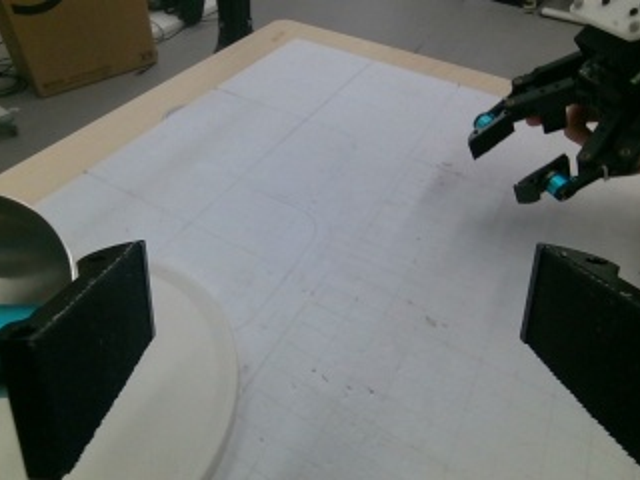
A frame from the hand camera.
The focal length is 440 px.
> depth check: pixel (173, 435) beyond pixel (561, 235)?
No.
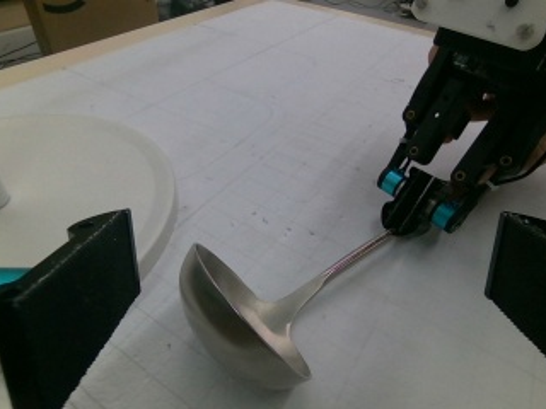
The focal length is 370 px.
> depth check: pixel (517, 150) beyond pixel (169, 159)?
No.
